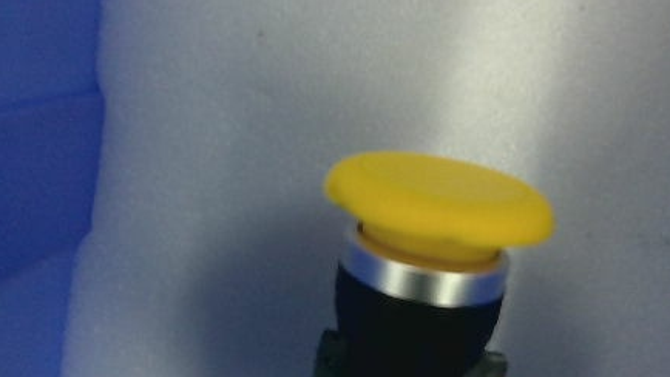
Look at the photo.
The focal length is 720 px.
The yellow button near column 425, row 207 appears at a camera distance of 13.3 centimeters.
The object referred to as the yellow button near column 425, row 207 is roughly 4.5 centimeters long.
